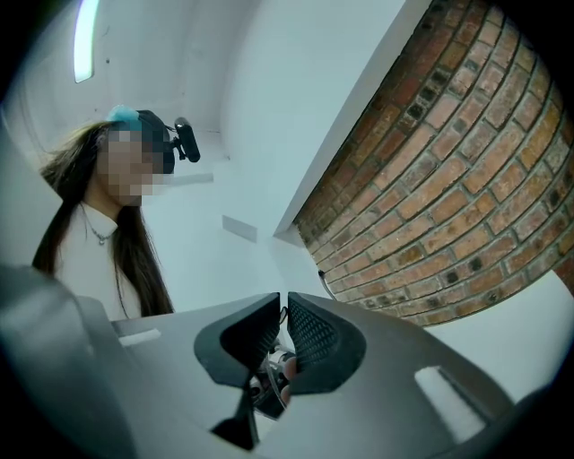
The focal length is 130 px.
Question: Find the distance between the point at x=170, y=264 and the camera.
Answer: I'd say 21.6 inches.

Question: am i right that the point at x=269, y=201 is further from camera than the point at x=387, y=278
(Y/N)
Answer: Y.

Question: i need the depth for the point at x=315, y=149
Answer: It's roughly 14.3 inches from the lens.

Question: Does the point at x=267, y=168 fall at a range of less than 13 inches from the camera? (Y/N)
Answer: N.

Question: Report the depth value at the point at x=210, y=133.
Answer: The depth is 50.1 inches.

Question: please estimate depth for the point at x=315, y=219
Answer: Looks like 25.6 inches.

